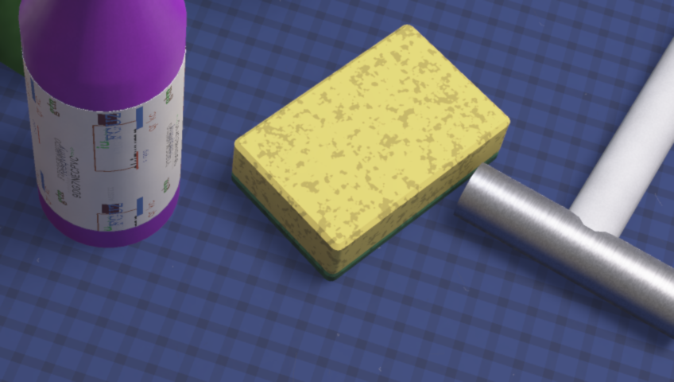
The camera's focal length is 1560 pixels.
Along the viewing direction, how far away is the sponge @ (367,150) (m)?

About 0.673 m.

Give me the direct distance from the sponge @ (367,150) to the point at (113,101). Answer in m.

About 0.138 m.

How far away from the viewer does the point at (643,103) sit (m)?

About 0.713 m.

camera to the point at (374,131) distance pls
Answer in m.

About 0.679 m.

Could you figure out which of the point at (113,101) and the point at (303,109) is farther away?

The point at (303,109).

quick q: the point at (76,142) under 0.3 m from the cam?

No.

